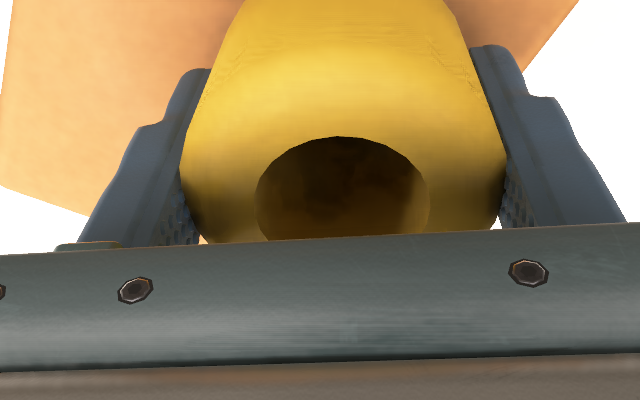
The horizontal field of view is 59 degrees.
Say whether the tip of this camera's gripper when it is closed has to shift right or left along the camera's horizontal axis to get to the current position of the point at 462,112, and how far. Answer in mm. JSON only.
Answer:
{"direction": "right", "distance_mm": 19}

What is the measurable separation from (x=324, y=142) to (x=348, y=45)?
0.068 meters

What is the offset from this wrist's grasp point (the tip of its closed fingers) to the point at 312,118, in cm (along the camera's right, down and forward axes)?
(-0.8, 1.6, -5.8)

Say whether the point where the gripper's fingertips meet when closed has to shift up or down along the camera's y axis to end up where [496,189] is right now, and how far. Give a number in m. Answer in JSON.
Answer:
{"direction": "down", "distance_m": 0.029}

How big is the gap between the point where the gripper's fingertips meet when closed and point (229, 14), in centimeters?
4.0

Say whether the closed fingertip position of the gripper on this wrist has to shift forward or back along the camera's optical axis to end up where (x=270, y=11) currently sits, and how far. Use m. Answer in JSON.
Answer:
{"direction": "back", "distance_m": 0.040}

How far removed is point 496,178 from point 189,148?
2.41 inches

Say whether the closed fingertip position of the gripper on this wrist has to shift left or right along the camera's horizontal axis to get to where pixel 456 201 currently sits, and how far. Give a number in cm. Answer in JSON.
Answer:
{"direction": "right", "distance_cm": 2.1}

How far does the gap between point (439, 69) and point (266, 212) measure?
0.161ft

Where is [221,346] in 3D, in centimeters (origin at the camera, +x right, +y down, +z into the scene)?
(-1.2, 1.7, 6.7)

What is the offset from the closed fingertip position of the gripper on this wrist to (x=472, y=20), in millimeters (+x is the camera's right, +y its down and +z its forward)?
(37, -20, 3)

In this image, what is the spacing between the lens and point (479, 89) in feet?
0.371

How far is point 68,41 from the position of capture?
17.2 cm

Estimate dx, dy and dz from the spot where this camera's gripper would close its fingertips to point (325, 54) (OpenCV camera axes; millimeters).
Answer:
(-6, 6, -62)

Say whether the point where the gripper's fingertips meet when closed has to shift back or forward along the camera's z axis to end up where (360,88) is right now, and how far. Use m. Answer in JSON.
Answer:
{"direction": "back", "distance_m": 0.062}

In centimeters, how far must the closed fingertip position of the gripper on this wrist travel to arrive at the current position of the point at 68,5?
8.3

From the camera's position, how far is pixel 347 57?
0.099 meters

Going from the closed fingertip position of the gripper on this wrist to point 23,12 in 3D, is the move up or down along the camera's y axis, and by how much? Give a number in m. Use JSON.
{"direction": "up", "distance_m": 0.024}

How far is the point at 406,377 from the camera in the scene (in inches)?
2.38

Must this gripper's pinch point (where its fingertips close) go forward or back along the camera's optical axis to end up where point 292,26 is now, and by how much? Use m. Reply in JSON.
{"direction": "back", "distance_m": 0.053}
